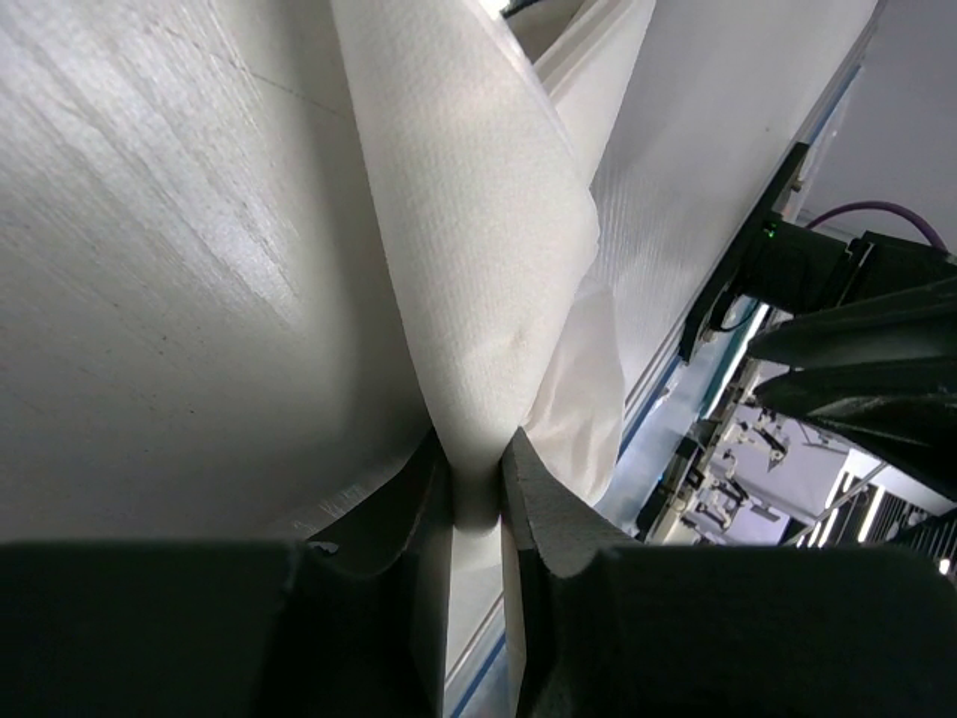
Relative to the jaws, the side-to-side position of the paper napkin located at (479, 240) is 0.2 inches to the right.
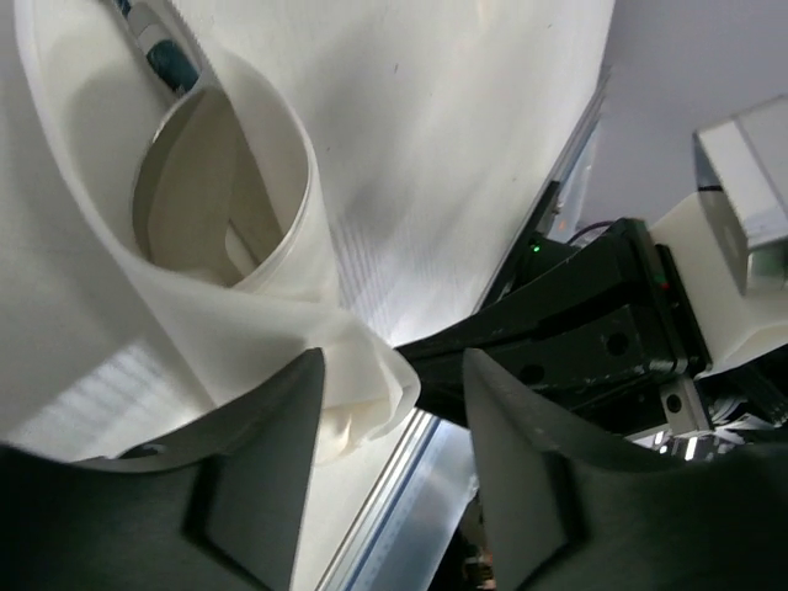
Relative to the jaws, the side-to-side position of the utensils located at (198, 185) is 1.7 inches to the left.
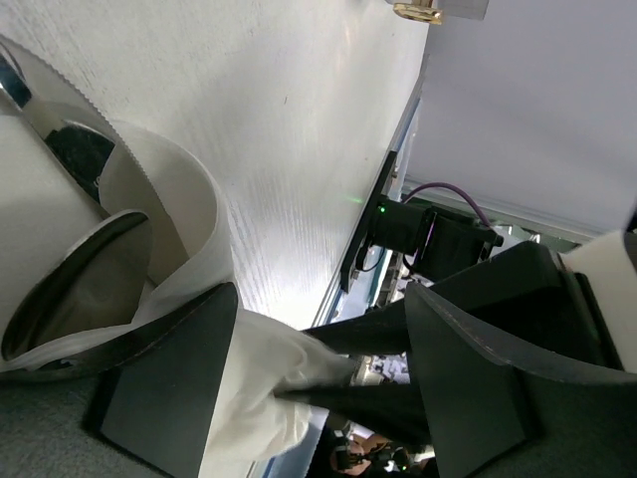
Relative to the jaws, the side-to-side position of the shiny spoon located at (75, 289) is 2.0 inches to the left.
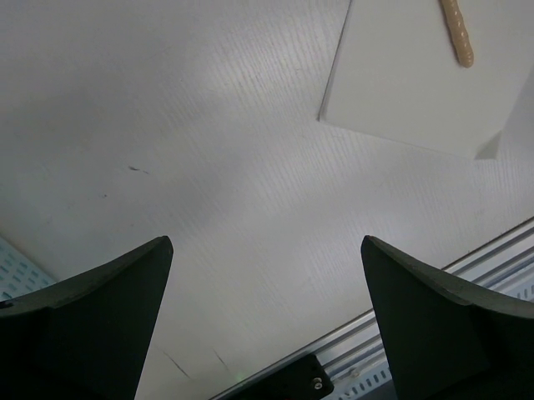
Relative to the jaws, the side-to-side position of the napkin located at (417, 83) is 5.2 inches to the right.
